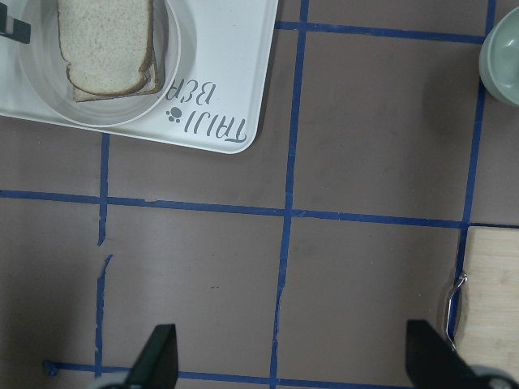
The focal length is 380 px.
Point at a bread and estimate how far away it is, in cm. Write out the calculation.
Position in the image: (105, 34)
Edges: (61, 48), (152, 48)
Size in pixels = 152 - 61 = 91 px
Physical size: about 10.4 cm
Distance from the camera = focal length * physical size / size in pixels = 380 * 10.4 / 91 = 43.4 cm
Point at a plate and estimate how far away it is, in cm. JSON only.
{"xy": [44, 65], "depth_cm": 48.4}
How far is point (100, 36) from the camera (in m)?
0.435
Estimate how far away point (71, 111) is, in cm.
48.8
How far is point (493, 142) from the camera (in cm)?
48.9
